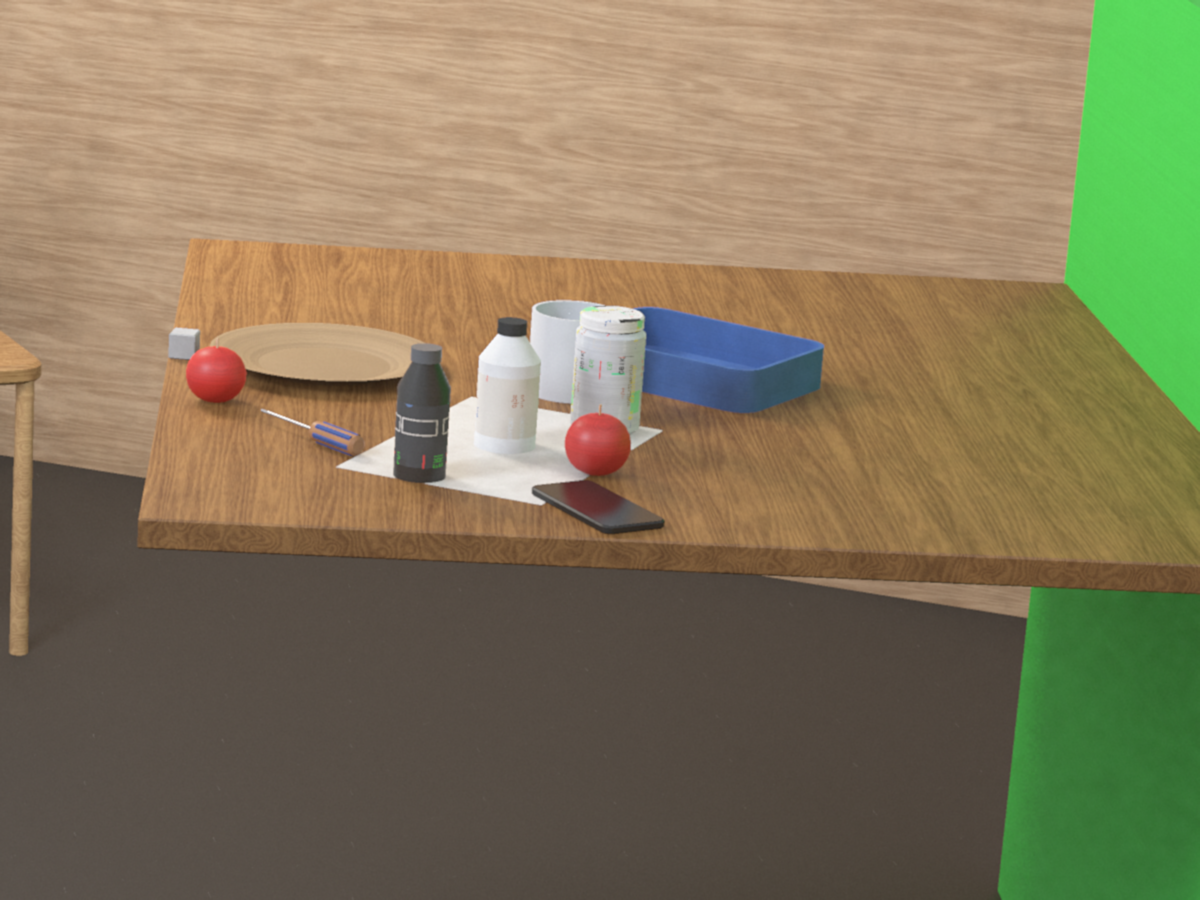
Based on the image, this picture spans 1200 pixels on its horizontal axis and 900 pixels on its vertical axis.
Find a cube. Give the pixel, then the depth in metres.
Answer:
(183, 343), 3.682 metres

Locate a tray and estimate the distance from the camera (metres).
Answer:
(727, 348), 3.831 metres

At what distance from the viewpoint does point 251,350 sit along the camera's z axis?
12.187 ft

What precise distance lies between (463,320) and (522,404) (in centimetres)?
55.4

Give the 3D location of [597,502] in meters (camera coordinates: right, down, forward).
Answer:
(-0.002, 0.050, 3.249)

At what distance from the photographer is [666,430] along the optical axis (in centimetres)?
354.8

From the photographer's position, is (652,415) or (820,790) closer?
(652,415)

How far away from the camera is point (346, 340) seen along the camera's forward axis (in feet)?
12.399

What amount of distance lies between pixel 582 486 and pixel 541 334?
0.363m

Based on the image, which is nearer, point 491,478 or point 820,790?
point 491,478

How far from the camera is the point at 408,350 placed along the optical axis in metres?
3.742

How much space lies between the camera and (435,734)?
5026mm

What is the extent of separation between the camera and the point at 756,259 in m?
5.741

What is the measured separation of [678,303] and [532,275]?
20.2 cm

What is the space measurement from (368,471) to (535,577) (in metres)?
2.464

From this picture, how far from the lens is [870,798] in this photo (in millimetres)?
4899

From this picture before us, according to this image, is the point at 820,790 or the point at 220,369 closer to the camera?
the point at 220,369

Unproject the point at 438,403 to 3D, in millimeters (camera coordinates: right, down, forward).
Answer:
(-155, -45, 3282)

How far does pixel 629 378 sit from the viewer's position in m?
3.486
